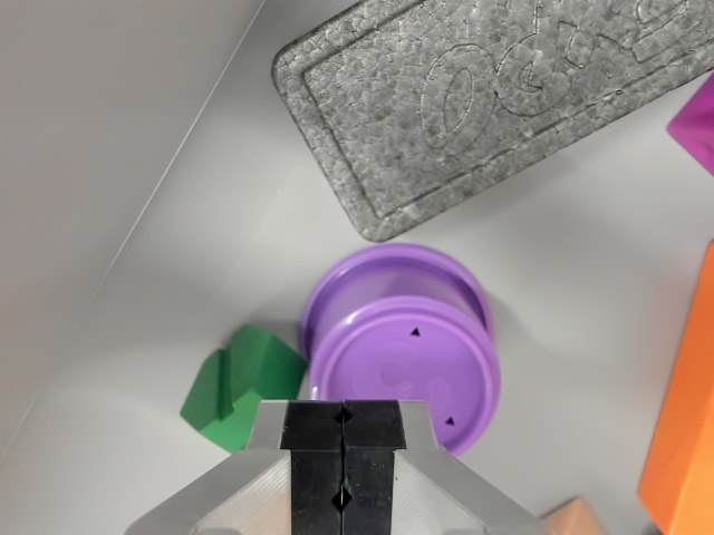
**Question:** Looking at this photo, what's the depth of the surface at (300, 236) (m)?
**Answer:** Depth: 0.165 m.

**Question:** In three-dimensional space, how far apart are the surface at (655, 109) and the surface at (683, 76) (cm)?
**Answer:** Roughly 3.0 cm.

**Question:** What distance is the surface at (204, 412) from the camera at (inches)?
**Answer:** Close to 6.0 in.

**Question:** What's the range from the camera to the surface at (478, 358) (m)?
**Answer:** Approximately 0.140 m.

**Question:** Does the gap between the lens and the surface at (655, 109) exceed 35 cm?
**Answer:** no

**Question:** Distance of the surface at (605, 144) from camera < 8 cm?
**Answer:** no

